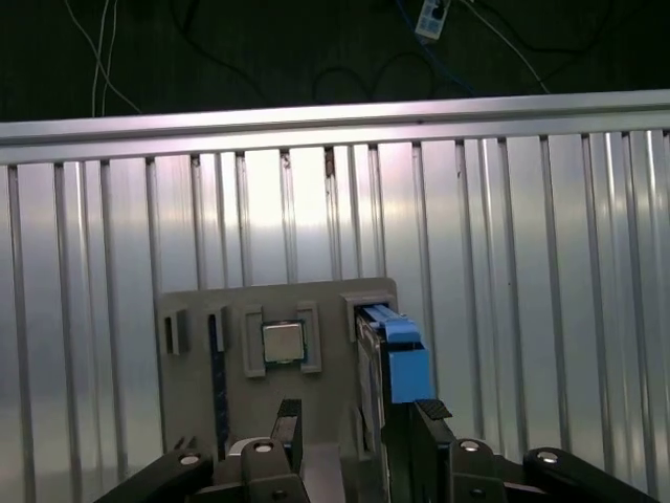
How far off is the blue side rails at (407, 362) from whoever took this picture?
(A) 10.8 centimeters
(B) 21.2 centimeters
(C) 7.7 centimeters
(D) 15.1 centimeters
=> (B) 21.2 centimeters
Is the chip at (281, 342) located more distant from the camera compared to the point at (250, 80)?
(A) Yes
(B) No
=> (B) No
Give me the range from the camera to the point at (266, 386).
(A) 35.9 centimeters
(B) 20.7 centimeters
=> (A) 35.9 centimeters
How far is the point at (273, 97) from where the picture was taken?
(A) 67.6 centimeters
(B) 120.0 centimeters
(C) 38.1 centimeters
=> (B) 120.0 centimeters
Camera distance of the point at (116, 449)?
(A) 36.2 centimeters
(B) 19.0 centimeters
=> (A) 36.2 centimeters
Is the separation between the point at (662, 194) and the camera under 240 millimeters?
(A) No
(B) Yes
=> (A) No
